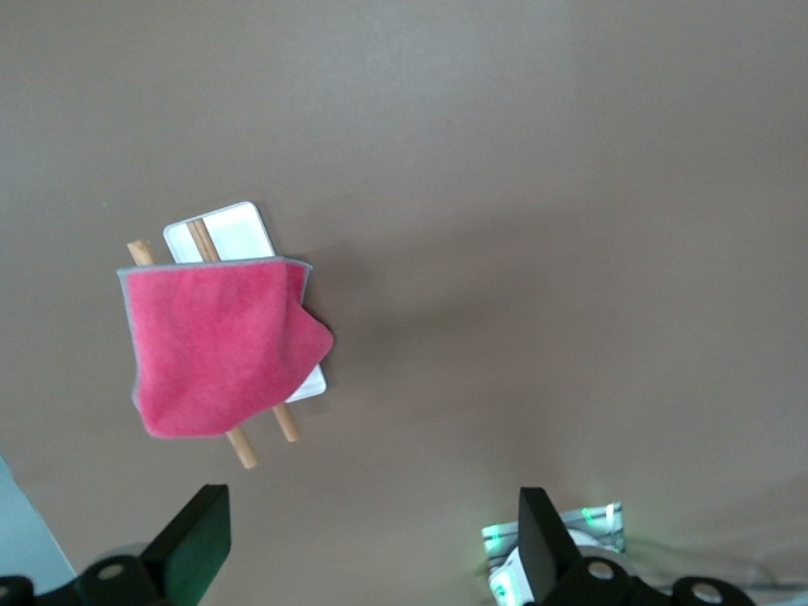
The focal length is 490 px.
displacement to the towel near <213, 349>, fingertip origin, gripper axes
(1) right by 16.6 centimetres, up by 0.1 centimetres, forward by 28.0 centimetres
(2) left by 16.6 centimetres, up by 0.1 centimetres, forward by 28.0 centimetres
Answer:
(2) left by 16.6 centimetres, up by 0.1 centimetres, forward by 28.0 centimetres
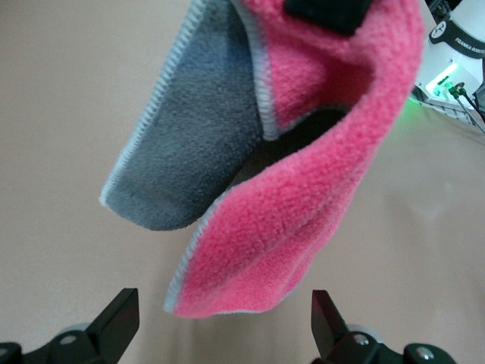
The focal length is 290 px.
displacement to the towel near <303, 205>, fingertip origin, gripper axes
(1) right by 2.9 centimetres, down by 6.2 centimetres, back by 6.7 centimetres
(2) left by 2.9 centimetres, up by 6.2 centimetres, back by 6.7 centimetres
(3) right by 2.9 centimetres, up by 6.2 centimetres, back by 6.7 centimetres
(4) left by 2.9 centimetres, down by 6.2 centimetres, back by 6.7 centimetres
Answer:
(3) right by 2.9 centimetres, up by 6.2 centimetres, back by 6.7 centimetres
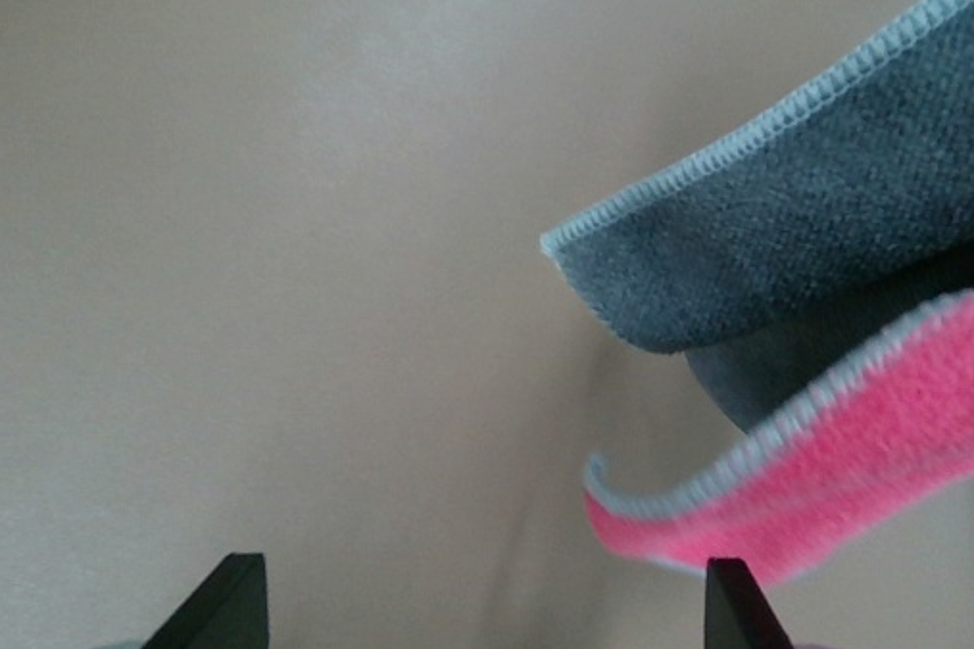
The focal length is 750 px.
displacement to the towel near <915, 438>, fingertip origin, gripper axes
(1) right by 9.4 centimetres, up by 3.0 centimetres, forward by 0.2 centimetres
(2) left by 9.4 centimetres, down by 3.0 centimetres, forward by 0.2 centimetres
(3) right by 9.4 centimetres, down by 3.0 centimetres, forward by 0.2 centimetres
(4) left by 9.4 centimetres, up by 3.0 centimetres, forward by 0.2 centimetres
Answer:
(1) right by 9.4 centimetres, up by 3.0 centimetres, forward by 0.2 centimetres
